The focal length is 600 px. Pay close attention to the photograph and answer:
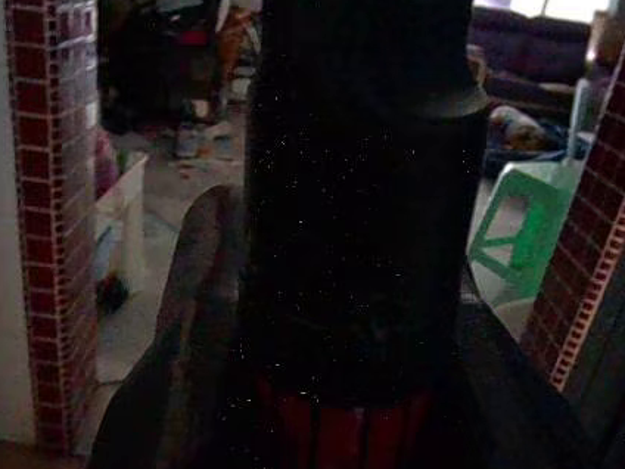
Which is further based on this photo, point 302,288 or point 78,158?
point 78,158

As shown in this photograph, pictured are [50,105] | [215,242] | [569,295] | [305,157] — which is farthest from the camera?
[569,295]

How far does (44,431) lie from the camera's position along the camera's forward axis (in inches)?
39.90

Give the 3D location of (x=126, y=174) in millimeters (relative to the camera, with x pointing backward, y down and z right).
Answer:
(-1287, -131, -407)

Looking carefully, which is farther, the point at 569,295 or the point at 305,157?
the point at 569,295

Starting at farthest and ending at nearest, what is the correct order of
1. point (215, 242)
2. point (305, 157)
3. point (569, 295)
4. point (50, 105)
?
point (569, 295) > point (50, 105) > point (215, 242) > point (305, 157)

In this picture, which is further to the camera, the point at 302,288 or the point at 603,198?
the point at 603,198

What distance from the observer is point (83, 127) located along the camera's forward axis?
891mm

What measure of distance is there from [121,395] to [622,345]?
1.005 m

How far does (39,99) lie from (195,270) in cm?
81.3

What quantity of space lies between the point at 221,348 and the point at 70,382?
3.365 ft

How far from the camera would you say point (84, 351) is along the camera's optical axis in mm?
1042

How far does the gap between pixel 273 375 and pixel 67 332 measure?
0.970m

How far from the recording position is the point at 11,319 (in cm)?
92.6

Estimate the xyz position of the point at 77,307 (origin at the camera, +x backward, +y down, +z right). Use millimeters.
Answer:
(-972, 121, -391)

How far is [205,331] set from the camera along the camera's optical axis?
66 mm

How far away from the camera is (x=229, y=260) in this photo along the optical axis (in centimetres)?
7.7

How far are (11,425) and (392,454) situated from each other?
113.8cm

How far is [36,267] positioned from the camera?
0.885 m

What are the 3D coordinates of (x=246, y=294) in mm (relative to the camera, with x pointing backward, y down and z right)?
(-63, 6, -7)

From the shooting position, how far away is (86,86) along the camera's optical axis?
0.883 metres

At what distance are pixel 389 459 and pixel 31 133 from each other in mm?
853

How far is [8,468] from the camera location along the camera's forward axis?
995 millimetres
